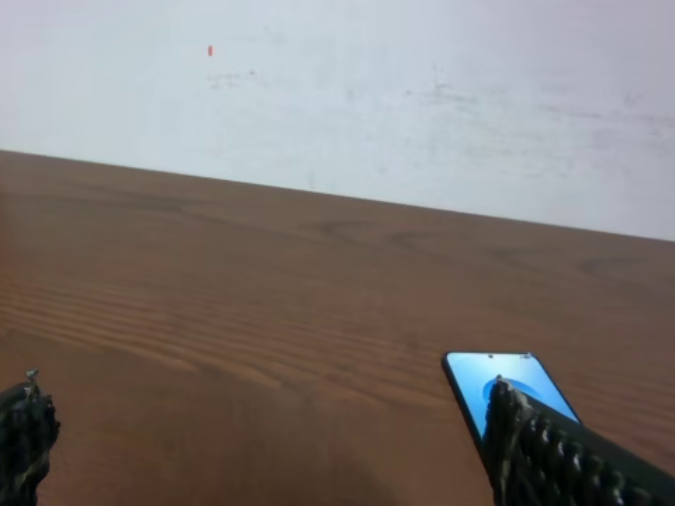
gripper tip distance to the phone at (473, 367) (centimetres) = 29.0
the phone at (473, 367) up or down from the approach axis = down
